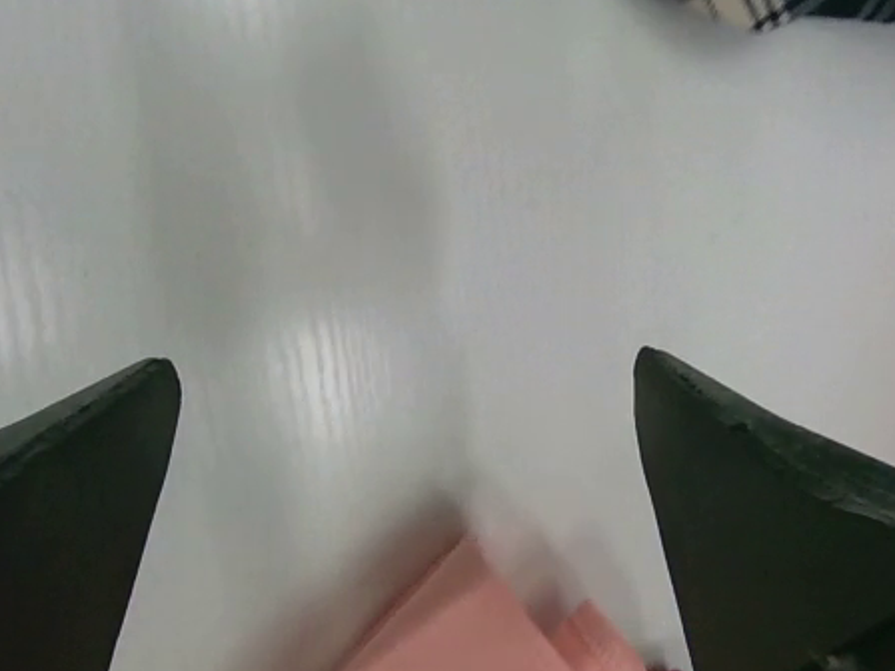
How far off are the gripper fingertips from the cloth @ column 456, row 670, in cm? No need to be exact. Reply in plain English.
=> roughly 12 cm
